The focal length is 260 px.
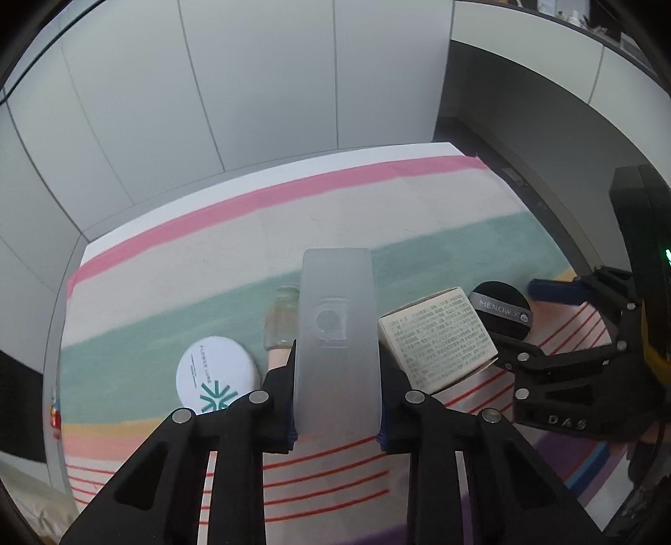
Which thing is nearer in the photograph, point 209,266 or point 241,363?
point 241,363

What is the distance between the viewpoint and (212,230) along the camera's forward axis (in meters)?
0.22

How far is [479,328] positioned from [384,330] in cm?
4.9

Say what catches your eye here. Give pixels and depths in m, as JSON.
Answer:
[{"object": "striped pastel cloth", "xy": [376, 219], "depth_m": 0.222}, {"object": "frosted translucent plastic case", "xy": [337, 335], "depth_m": 0.086}]

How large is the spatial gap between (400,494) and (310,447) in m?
0.06

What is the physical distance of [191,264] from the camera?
202 millimetres

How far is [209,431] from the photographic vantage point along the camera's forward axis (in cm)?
6.3

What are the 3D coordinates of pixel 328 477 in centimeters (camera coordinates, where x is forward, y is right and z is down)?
(11.9, -0.3, 11.4)

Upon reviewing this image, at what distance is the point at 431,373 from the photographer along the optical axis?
0.10 meters

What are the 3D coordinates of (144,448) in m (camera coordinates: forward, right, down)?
(0.046, -0.053, 0.046)

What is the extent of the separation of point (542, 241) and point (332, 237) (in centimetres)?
22.6

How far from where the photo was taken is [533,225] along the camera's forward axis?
22.1 cm

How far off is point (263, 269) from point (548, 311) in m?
0.25

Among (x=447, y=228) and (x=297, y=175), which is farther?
(x=297, y=175)

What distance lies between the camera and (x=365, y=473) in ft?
0.39

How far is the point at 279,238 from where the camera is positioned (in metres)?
0.21

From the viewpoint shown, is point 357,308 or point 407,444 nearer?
point 407,444

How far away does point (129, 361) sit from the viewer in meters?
0.15
